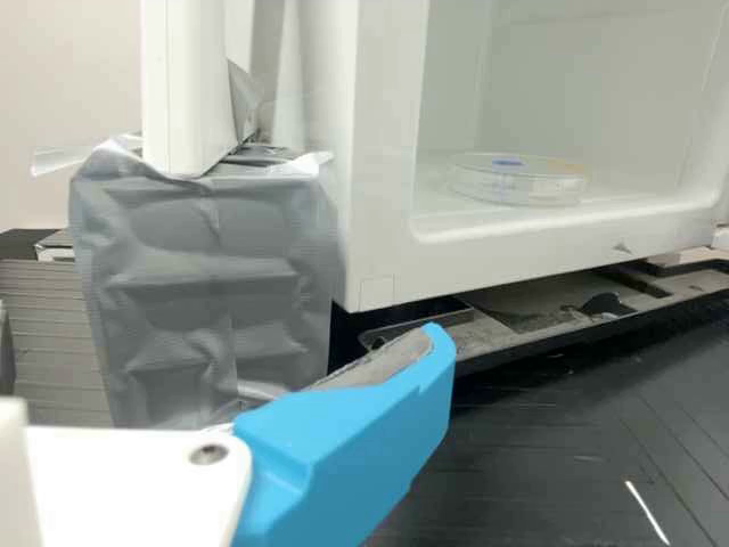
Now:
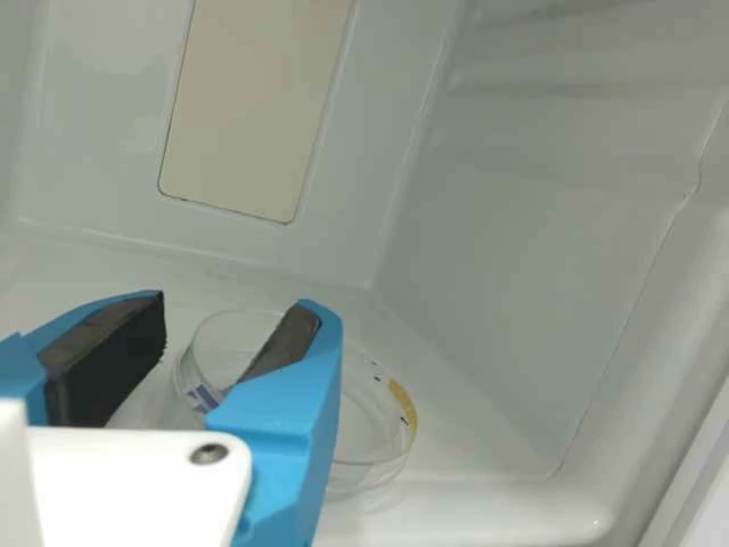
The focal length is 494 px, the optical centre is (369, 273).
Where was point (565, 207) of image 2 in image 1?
[649, 29]
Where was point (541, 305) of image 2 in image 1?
[646, 98]
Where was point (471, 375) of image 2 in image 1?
[597, 165]
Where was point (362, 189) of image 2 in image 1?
[459, 70]
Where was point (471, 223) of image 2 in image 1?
[566, 66]
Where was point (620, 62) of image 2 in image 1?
out of view
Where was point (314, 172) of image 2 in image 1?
[426, 65]
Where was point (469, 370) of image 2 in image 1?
[595, 163]
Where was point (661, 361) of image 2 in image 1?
out of view
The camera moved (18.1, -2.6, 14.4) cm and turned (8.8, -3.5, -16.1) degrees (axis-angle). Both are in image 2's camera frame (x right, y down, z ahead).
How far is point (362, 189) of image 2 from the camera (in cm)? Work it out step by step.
Match in image 1: (459, 70)
Lens distortion: small
Corrected for the turn = (459, 70) rotated by (-8.8, 3.5, 16.1) degrees = (527, 186)
Parallax in x = 527 − 362 = 165 px
Pixels from centre = 527 − 369 = 158 px
Depth = (focal length × move right − pixels from centre × move ahead) ÷ parallax = (494 × 18.1 − 158 × 14.4) ÷ 165 = (8941.4 − 2275.2) ÷ 165 = 6666.2 ÷ 165 = 40.4 cm
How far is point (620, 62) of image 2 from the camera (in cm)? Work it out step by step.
Match in image 1: out of view, so can't triangulate
Estimated depth ≈ 24.3 cm
